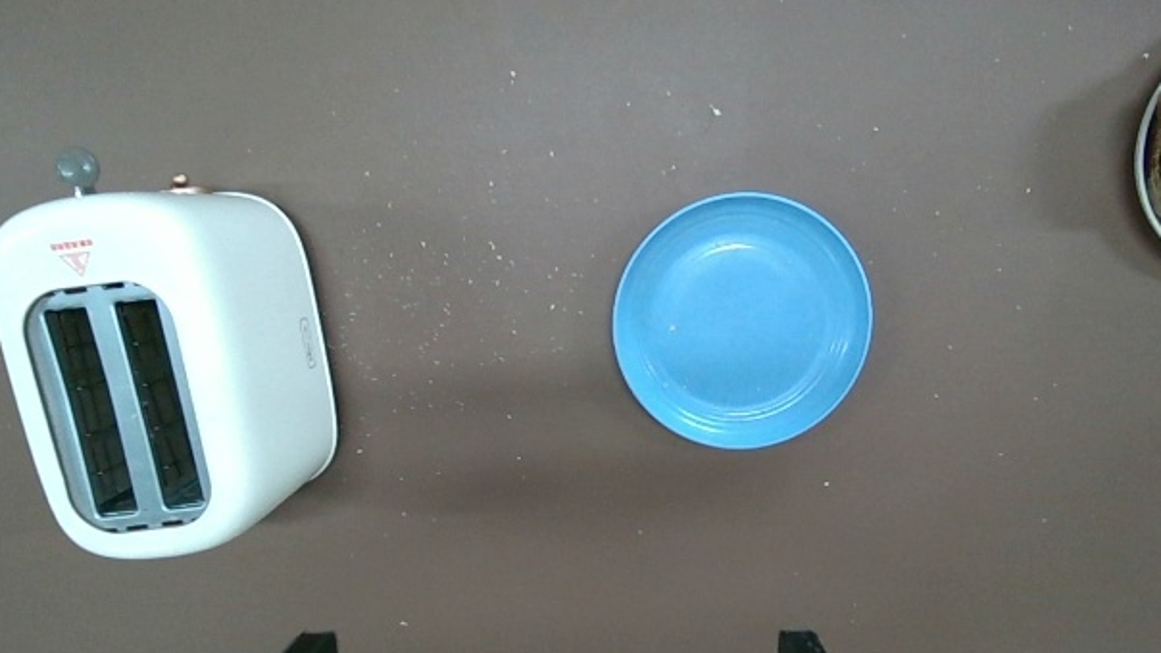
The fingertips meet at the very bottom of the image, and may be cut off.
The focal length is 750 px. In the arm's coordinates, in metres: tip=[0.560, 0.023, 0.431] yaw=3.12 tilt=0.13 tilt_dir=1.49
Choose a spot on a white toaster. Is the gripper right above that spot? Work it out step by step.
White toaster: at (160, 319)
Spot straight below the gripper: (599, 323)
Error right in the picture ~ -0.250 m
Error up in the picture ~ 0.033 m
Picture right, in the arm's axes = (cos(yaw), sin(yaw)) = (cos(3.12), sin(3.12)) = (-1.000, 0.022)
Picture up, in the arm's axes = (-sin(yaw), cos(yaw)) = (-0.022, -1.000)
Move = error right * picture right + error up * picture up = -0.250 * (-1.000, 0.022) + 0.033 * (-0.022, -1.000) = (0.249, -0.038) m
Target = tip + move = (0.560, 0.023) + (0.249, -0.038) = (0.809, -0.015) m
Distance to move = sqrt(0.249**2 + (-0.038)**2) = 0.252 m
Lined up (within 0.02 m)? 0.252 >= 0.02, so no
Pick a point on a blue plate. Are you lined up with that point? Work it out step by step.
Blue plate: at (744, 294)
Spot straight below the gripper: (599, 323)
Error right in the picture ~ 0.115 m
Error up in the picture ~ 0.021 m
Picture right, in the arm's axes = (cos(yaw), sin(yaw)) = (cos(3.12), sin(3.12)) = (-1.000, 0.022)
Picture up, in the arm's axes = (-sin(yaw), cos(yaw)) = (-0.022, -1.000)
Move = error right * picture right + error up * picture up = 0.115 * (-1.000, 0.022) + 0.021 * (-0.022, -1.000) = (-0.115, -0.018) m
Target = tip + move = (0.560, 0.023) + (-0.115, -0.018) = (0.445, 0.005) m
Distance to move = sqrt((-0.115)**2 + (-0.018)**2) = 0.116 m
Lined up (within 0.02 m)? 0.116 >= 0.02, so no
